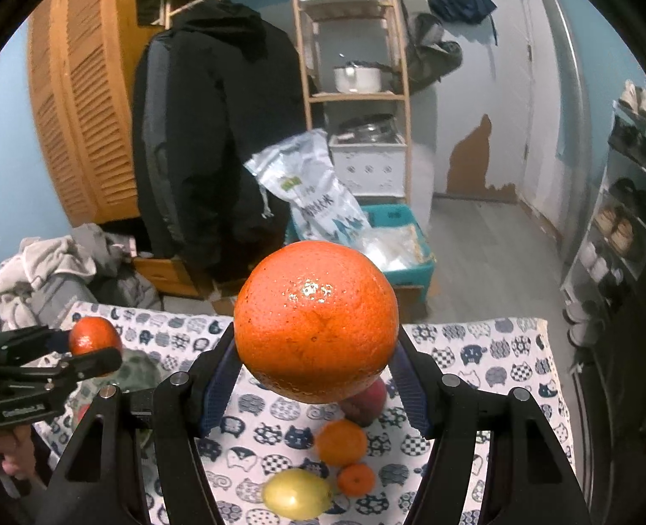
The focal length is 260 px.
- Is the dark red fruit at pixel (368, 405) in front of pixel (153, 199), as seen from the camera? (Y/N)
- Y
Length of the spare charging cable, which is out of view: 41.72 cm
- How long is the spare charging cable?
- The spare charging cable is 41.72 cm long.
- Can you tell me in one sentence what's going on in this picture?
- A black gripper holds an orange fruit above a patterned cloth with more fruit on it, in a cluttered room with hanging jackets, shelves and shoes.
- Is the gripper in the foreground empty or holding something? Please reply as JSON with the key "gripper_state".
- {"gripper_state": "holding something"}
